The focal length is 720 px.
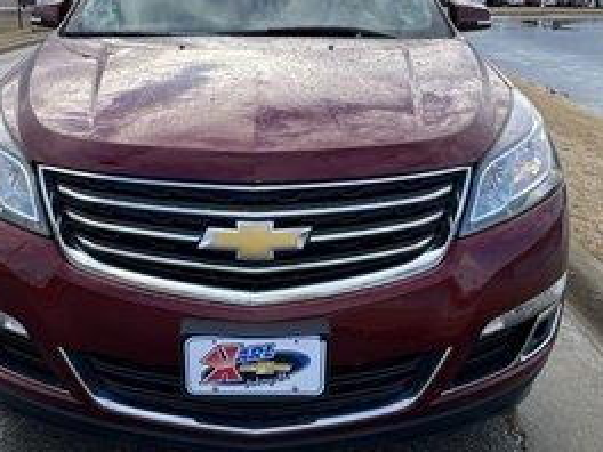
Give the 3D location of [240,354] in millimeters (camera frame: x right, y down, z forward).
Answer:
(-156, 319, 1837)

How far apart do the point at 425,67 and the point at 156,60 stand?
934 mm

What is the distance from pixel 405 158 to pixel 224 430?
33.6 inches

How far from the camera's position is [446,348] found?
195 cm

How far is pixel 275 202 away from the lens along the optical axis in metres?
1.81

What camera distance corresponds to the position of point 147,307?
5.93 feet

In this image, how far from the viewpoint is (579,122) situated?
421 inches

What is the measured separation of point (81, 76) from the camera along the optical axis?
7.58ft

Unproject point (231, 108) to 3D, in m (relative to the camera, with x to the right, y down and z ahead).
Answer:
(-0.20, -0.34, 2.01)

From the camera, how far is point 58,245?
6.16 feet

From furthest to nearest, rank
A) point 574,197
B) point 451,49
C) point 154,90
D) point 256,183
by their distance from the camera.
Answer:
point 574,197, point 451,49, point 154,90, point 256,183

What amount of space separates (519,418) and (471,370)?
0.86 metres

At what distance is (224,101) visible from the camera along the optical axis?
2.05 metres

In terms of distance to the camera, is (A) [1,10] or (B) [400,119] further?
(A) [1,10]

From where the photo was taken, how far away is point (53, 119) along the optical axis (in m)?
2.02

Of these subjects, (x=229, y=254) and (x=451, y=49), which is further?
(x=451, y=49)

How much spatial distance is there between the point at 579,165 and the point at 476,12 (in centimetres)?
357

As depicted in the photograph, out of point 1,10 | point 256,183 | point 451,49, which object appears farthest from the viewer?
point 1,10

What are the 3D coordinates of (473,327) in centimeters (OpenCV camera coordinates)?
(45, 26, 196)

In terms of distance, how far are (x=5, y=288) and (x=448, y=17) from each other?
2539mm

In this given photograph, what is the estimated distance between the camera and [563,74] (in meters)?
21.2

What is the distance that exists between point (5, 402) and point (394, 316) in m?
1.13

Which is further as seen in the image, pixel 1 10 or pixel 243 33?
pixel 1 10
